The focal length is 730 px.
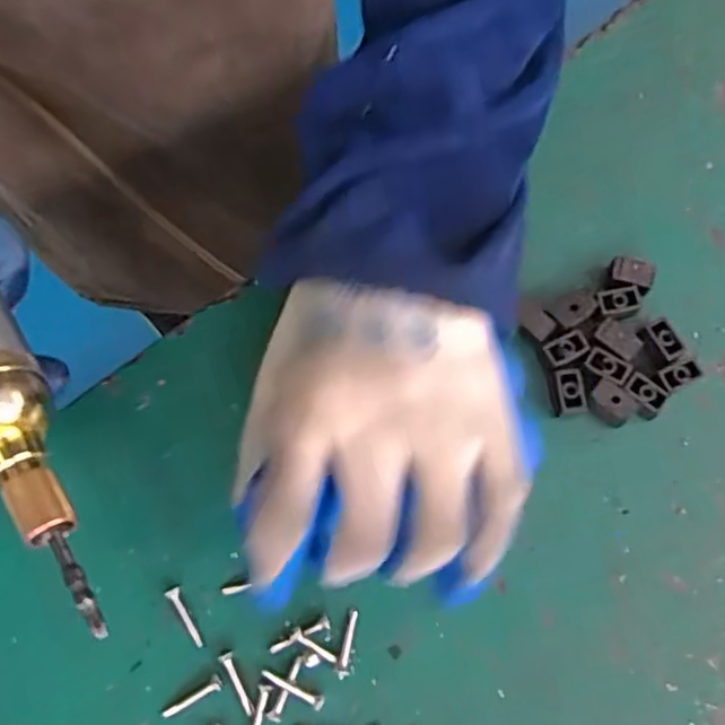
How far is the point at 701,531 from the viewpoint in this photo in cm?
29.1

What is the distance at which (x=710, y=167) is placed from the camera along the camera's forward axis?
0.343 m

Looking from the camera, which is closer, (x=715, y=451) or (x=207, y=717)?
(x=207, y=717)

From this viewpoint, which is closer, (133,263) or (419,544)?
(419,544)

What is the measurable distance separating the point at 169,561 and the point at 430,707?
116 millimetres

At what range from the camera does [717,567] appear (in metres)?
0.287

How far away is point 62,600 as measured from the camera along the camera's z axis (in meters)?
0.287

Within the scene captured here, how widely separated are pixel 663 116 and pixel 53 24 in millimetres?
368

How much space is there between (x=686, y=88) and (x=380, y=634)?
0.293 meters

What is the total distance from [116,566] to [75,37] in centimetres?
36.2

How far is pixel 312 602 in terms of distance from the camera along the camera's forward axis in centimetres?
28.7

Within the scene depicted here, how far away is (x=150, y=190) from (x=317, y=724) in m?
0.444

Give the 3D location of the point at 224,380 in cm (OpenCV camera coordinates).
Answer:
(-5.9, 0.8, 31.4)

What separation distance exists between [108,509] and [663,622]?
22.5 centimetres

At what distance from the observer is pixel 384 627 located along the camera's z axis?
28.2 cm

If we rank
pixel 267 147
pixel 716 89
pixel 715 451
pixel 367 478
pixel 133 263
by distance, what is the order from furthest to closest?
pixel 133 263, pixel 267 147, pixel 716 89, pixel 715 451, pixel 367 478

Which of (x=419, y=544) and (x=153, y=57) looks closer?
(x=419, y=544)

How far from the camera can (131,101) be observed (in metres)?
0.531

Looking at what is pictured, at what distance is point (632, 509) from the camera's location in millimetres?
295

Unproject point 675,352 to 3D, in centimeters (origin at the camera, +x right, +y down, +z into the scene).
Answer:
(13.3, -0.4, 30.5)

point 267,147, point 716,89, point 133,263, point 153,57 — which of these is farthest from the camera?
point 133,263

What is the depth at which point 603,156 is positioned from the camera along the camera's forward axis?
351mm

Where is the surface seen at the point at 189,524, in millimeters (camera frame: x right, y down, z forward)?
(-70, 66, 297)
